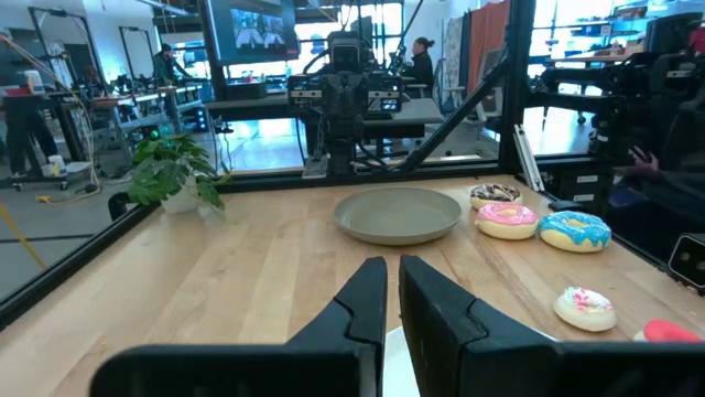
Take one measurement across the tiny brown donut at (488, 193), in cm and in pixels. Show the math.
Actual span ≈ 8.6 cm
Edge pixels: (470, 197), (520, 192)
Span in the image = sqrt((520 - 470)^2 + (197 - 192)^2) = 50 px
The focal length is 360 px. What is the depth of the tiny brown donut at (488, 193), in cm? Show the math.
Depth = focal length * actual span / span in the image = 360 * 8.6 / 50 = 61.9 cm
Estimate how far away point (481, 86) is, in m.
0.742
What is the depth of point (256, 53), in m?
1.386
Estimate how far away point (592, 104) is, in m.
0.821
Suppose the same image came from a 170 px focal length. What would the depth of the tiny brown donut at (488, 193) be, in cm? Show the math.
Depth = focal length * actual span / span in the image = 170 * 8.6 / 50 = 29.2 cm
